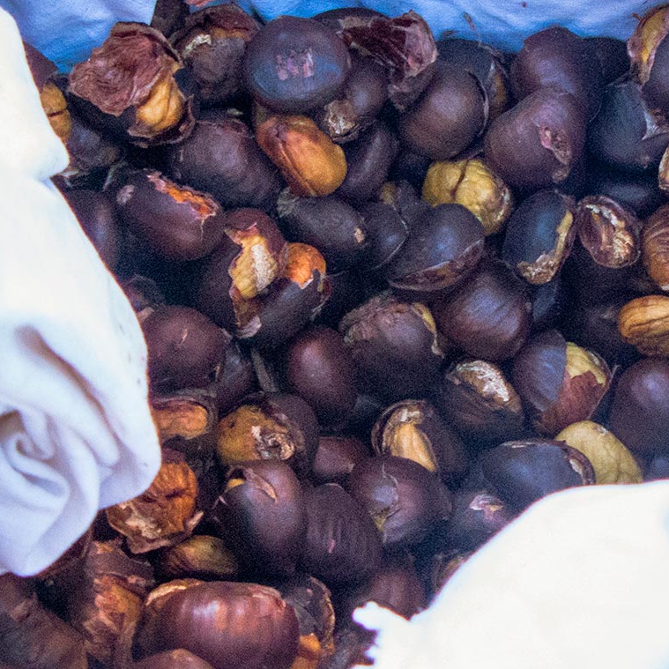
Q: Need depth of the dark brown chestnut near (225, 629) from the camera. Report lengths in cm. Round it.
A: It's 30 centimetres away.
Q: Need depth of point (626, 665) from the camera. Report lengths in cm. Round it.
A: It's 23 centimetres away.
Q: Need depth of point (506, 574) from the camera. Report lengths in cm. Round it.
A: It's 23 centimetres away.
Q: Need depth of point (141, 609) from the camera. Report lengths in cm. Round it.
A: It's 32 centimetres away.
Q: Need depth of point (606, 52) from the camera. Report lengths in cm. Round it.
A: It's 38 centimetres away.
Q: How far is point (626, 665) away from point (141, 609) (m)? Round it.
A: That's roughly 0.14 metres.
